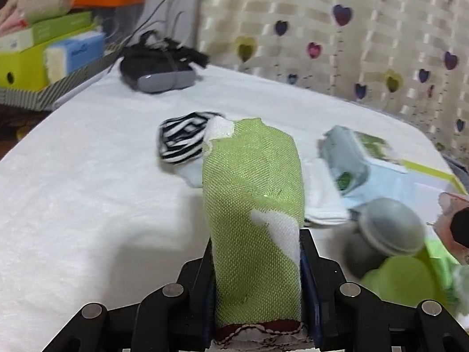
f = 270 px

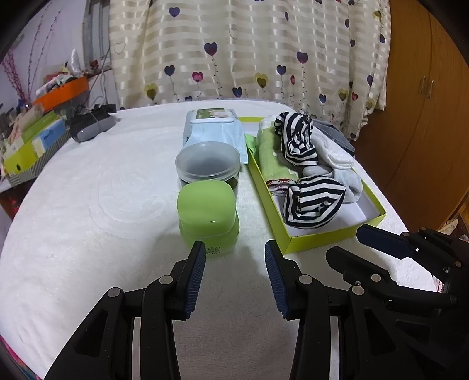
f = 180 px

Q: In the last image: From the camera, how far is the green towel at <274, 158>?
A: 21.6 cm.
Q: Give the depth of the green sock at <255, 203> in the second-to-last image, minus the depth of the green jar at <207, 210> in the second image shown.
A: -3.3 cm.
